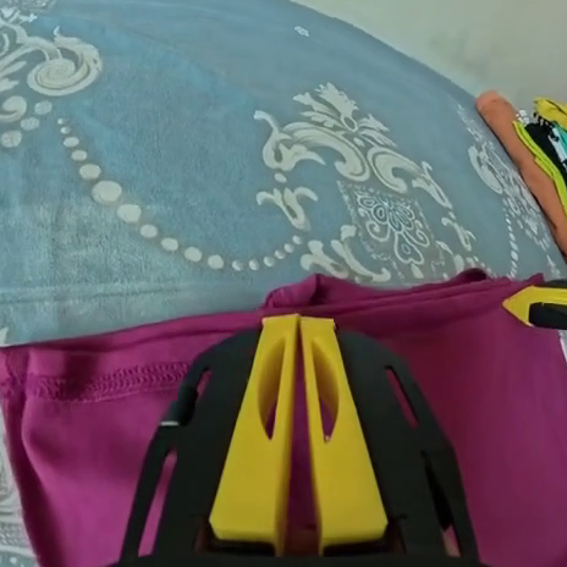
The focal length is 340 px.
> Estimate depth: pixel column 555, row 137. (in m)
around 0.656 meters
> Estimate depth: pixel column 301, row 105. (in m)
around 0.425 meters
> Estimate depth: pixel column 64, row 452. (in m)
around 0.153 meters
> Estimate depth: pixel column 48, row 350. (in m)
around 0.175 meters
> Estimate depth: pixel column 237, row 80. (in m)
around 0.397 meters
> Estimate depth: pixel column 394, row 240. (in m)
around 0.383 meters
